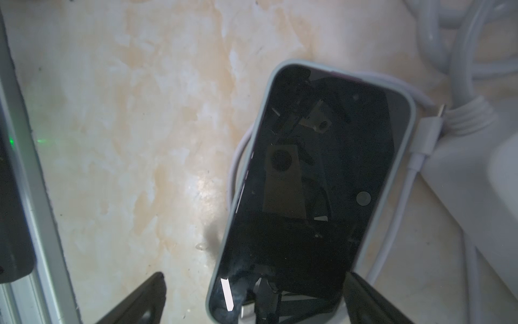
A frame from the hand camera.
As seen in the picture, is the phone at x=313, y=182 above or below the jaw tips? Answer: Above.
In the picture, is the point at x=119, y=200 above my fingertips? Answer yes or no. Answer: Yes.
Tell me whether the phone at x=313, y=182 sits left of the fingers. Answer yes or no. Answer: No
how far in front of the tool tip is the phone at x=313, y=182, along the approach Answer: About 2.3cm.
